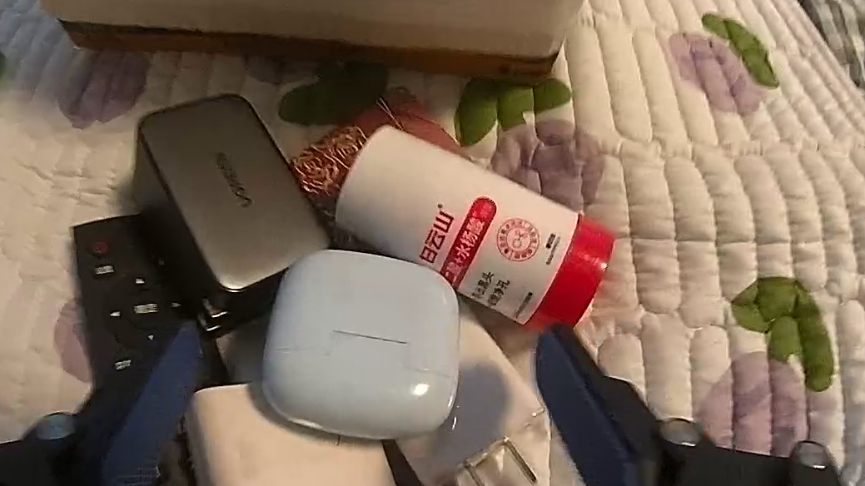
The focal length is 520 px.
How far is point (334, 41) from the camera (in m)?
0.165
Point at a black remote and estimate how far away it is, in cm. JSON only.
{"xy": [121, 294], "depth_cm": 14.5}
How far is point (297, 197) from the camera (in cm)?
14.8
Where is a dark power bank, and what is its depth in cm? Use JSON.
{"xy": [229, 210], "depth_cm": 13.7}
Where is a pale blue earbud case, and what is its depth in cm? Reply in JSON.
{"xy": [362, 344], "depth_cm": 11.3}
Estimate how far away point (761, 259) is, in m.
0.127
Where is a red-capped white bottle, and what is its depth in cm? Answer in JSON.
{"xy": [470, 244], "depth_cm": 12.7}
